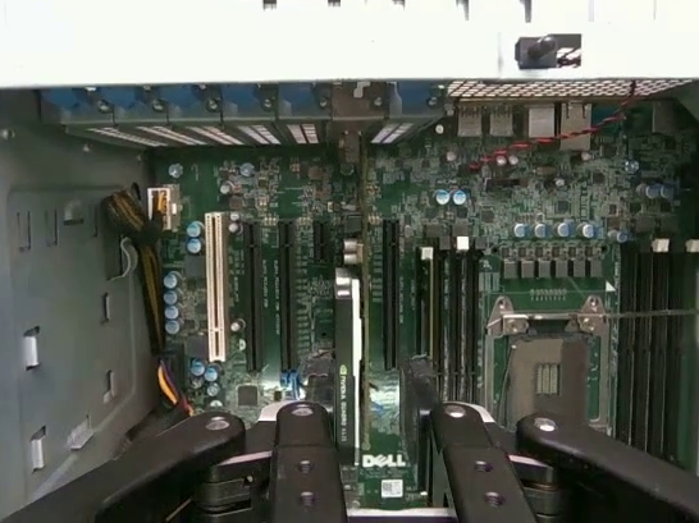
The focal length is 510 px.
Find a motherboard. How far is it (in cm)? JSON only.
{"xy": [464, 247], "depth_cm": 28.1}
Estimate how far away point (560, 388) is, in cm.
30.6
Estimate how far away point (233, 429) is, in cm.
10.0
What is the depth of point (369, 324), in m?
0.30
